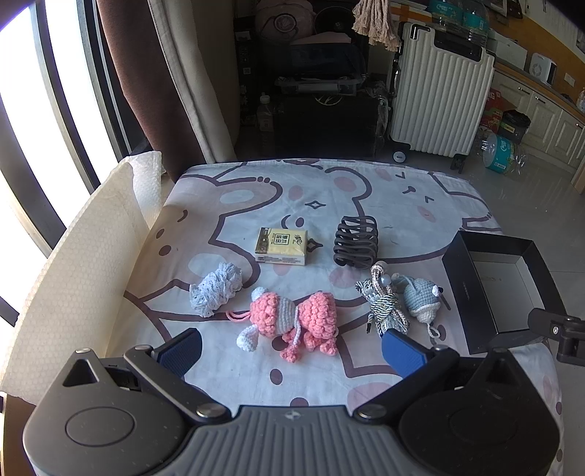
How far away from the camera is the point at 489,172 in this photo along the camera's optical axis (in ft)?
3.088

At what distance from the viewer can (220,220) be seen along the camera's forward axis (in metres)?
0.475

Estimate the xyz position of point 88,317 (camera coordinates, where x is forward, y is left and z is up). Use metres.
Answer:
(0.291, 0.277, -0.067)

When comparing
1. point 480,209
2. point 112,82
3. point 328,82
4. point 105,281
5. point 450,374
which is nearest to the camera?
point 450,374

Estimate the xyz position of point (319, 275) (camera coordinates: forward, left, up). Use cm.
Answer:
(39.6, -4.0, -1.1)

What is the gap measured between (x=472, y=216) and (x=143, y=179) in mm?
664

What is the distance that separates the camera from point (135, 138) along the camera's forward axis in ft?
1.769

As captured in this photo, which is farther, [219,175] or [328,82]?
[328,82]

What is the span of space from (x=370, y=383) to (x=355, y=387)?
19mm

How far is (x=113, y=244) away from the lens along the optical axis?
345 millimetres

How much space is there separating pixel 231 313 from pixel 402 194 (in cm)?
41.4

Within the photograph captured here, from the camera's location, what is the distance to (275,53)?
69.8cm

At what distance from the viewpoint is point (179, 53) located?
0.327 metres

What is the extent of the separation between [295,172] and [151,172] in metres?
0.292

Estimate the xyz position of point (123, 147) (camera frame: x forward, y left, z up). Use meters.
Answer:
(0.488, 0.383, 0.275)

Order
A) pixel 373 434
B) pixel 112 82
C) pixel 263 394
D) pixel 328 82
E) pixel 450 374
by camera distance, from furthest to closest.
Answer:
pixel 328 82
pixel 112 82
pixel 263 394
pixel 450 374
pixel 373 434

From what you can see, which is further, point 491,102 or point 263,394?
point 491,102

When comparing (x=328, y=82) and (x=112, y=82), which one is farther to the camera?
(x=328, y=82)

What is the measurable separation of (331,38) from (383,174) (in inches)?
21.78

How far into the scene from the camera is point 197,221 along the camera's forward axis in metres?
0.477

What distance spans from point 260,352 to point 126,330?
212mm

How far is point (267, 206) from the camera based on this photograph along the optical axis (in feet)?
1.623

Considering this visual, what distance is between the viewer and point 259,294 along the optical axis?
0.353 m
